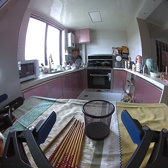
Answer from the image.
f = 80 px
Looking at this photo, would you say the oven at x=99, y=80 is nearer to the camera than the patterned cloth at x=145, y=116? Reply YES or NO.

NO.

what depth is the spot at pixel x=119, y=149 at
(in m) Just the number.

0.14

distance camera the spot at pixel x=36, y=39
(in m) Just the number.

1.34

